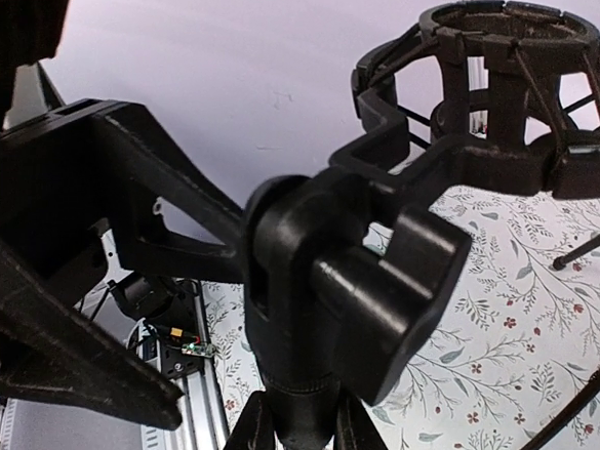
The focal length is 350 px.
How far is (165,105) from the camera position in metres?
0.555

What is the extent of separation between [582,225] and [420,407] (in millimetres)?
399

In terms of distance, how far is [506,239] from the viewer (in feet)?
1.576

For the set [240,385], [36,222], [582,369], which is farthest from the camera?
[240,385]

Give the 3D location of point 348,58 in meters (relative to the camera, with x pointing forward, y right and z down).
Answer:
(0.609, 0.091, -0.315)

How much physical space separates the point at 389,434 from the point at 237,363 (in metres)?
0.229

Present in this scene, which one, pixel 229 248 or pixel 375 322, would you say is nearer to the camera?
pixel 375 322

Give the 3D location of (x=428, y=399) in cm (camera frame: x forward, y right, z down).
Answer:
(34.6, 14.6, 19.8)

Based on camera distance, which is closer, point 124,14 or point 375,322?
point 375,322

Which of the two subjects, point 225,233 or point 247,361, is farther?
point 247,361

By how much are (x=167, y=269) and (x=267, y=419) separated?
7.0 centimetres

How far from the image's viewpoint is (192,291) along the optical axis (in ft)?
1.937

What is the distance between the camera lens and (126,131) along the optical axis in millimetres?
99

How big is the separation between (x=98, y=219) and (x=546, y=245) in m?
0.559

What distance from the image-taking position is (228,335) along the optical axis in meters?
0.501

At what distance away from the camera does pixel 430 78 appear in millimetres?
680

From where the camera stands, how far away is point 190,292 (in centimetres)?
58.6

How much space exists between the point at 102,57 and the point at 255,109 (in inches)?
11.54

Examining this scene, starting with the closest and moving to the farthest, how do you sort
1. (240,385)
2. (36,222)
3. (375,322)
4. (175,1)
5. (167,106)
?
(375,322)
(36,222)
(240,385)
(175,1)
(167,106)

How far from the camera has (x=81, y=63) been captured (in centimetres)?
46.1

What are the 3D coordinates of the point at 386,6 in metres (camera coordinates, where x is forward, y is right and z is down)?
(0.565, 0.165, -0.417)

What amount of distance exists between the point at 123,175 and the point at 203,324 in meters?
0.464

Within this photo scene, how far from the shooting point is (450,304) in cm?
43.1
